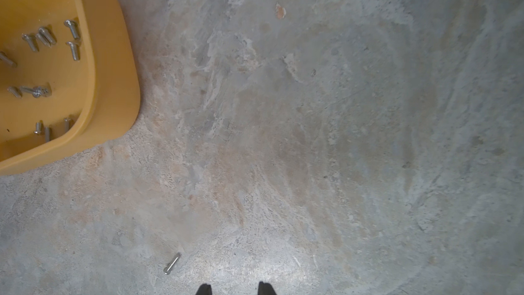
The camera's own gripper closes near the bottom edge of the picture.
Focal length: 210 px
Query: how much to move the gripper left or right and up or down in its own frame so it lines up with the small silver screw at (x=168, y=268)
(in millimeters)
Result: Move 71mm left and 91mm down.
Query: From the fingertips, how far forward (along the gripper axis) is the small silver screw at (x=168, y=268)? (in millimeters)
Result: 90mm more.
